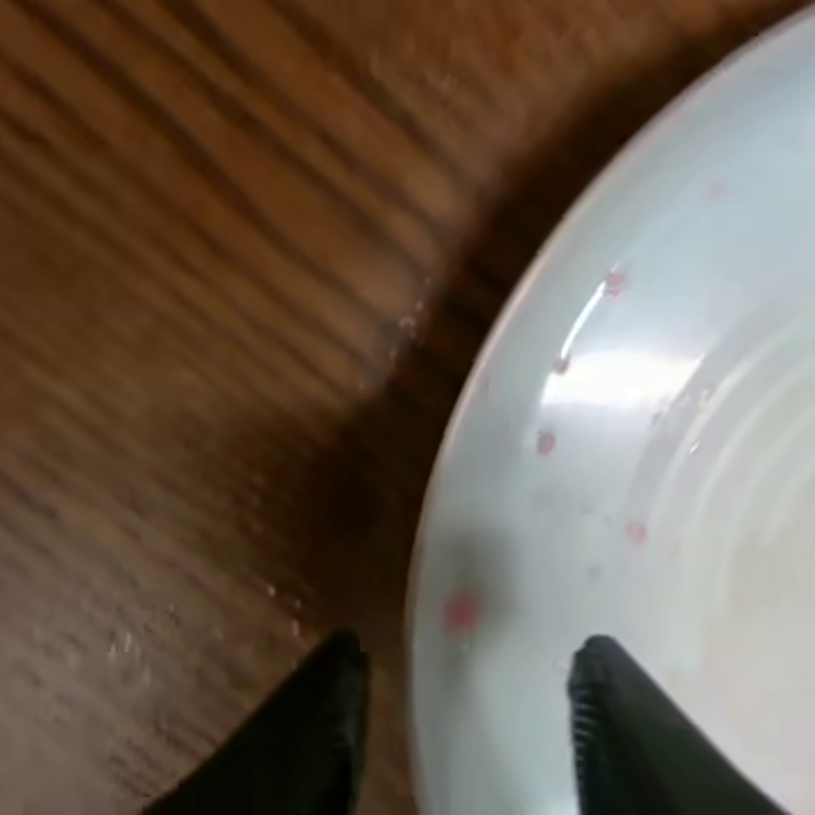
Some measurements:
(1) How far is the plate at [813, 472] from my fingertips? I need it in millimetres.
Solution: 67
